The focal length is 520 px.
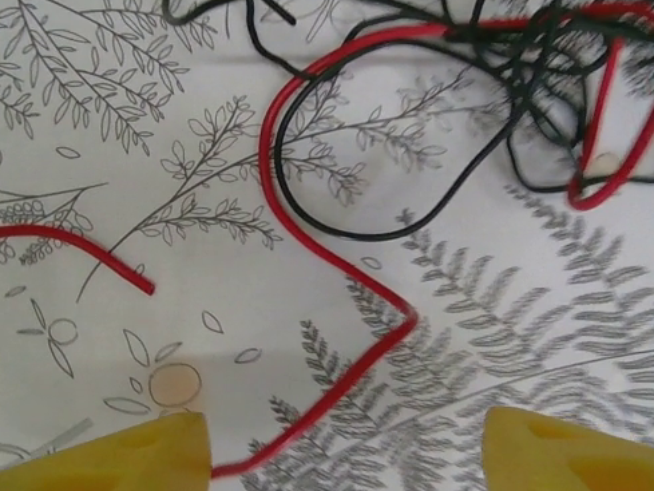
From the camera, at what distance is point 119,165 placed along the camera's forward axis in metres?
0.129

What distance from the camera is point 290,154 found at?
13.2 centimetres

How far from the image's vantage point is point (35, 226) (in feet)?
0.421

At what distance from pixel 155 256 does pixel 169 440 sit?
6.0 centimetres

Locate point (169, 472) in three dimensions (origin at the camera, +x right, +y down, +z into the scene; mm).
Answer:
(-22, 32, 72)

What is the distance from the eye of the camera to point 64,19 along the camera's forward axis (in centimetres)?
12.8

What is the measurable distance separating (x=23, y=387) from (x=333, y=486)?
81 mm

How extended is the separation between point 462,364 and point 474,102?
0.224 ft

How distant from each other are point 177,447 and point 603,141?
127 mm

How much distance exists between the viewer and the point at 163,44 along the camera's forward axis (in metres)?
0.130

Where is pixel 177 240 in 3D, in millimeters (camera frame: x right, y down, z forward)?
(-37, -1, 130)

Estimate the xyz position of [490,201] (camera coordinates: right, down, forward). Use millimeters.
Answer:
(43, -12, 135)

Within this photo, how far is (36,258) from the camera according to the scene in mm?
128

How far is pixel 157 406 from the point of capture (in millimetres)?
130

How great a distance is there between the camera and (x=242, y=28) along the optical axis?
131mm

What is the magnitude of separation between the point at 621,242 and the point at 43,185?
0.491 feet

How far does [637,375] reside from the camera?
0.138 metres

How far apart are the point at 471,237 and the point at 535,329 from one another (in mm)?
30
